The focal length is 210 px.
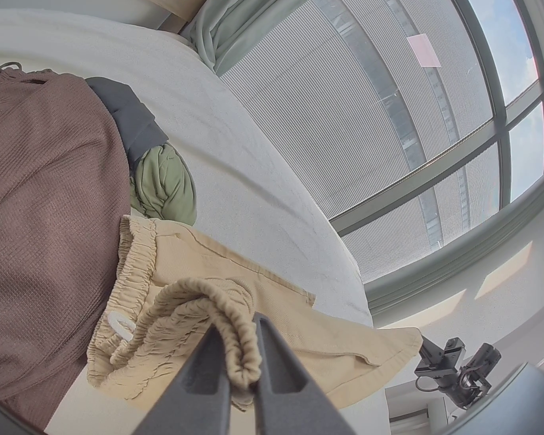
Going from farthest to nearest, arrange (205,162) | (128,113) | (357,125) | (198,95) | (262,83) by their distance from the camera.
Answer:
(357,125) → (262,83) → (198,95) → (205,162) → (128,113)

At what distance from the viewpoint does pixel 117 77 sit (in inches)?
10.26

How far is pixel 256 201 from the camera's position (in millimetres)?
523

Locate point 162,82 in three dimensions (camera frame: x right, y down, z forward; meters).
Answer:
(-0.260, -0.337, 0.399)

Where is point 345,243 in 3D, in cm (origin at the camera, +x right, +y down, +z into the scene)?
(56.5, 19.6, 156.2)

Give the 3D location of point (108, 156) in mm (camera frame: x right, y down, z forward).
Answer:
(-165, -62, 162)

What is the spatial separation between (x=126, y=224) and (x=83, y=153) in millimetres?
81

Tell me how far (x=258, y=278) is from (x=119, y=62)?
52.1 cm

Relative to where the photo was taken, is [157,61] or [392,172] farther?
[392,172]

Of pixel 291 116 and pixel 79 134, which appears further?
pixel 291 116

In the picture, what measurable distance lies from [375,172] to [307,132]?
57.5cm

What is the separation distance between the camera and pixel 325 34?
86.7 cm

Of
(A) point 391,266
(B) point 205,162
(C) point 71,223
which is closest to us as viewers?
(C) point 71,223

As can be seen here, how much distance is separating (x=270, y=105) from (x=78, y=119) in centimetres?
114.7

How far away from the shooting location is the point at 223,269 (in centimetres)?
29.6

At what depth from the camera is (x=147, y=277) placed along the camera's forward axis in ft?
0.498

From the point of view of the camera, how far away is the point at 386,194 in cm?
141.8

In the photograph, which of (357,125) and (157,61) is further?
(357,125)

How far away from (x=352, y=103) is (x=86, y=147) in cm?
131.8

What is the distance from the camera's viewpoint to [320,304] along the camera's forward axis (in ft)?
1.877

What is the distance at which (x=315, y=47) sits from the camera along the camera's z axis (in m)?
0.913

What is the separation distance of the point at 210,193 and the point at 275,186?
0.386m

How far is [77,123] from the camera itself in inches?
5.02
